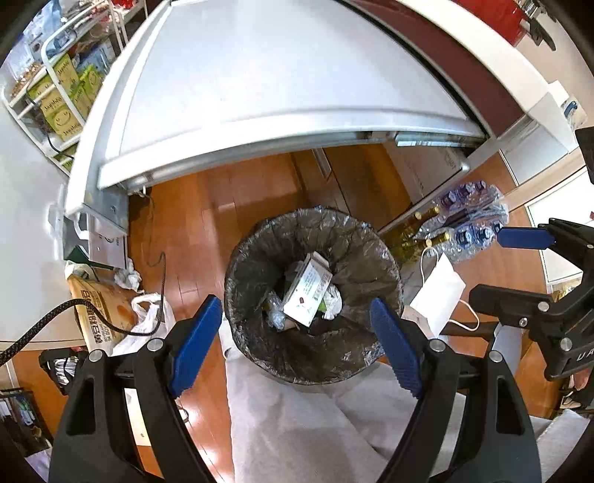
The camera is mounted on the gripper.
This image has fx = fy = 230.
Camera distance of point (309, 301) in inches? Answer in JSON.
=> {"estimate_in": 17.6}
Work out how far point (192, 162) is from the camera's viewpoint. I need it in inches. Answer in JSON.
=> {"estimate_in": 5.3}
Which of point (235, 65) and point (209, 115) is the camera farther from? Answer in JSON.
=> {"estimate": "point (235, 65)"}
